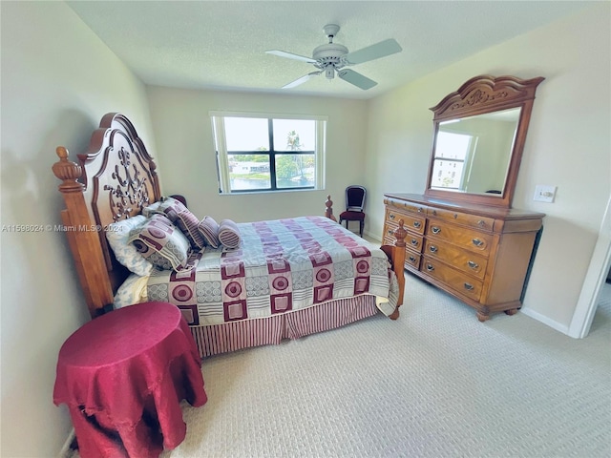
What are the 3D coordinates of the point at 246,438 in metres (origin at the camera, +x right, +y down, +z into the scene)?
(-0.30, 1.07, 1.26)

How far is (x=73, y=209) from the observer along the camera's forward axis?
129 cm

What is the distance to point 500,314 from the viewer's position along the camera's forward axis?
225cm

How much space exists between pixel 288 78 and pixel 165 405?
3404 millimetres

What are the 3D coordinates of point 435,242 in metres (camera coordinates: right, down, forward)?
(1.33, 0.14, 2.51)

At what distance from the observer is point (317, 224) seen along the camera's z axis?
2748 mm

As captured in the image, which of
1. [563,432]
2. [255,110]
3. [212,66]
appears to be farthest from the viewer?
[255,110]

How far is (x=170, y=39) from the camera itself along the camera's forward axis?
2.10m

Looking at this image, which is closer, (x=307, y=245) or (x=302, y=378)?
(x=302, y=378)

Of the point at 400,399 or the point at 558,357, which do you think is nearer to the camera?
the point at 400,399

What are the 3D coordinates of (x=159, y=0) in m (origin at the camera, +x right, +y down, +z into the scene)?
(-0.95, -1.50, 1.61)

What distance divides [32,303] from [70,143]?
1002 millimetres

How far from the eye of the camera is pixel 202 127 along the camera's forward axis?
3.68 metres

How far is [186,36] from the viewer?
80.8 inches

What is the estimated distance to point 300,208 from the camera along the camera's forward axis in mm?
4484

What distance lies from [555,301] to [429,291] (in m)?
0.96

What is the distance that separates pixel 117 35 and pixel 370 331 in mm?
3216

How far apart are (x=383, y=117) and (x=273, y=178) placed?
2.08 meters

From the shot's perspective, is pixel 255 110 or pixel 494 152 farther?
pixel 255 110

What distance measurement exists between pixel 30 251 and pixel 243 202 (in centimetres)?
306

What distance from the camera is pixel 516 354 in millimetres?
1792

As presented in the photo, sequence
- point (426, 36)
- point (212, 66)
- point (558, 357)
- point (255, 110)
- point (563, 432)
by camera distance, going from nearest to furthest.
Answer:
1. point (563, 432)
2. point (558, 357)
3. point (426, 36)
4. point (212, 66)
5. point (255, 110)

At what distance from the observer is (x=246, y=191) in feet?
13.7
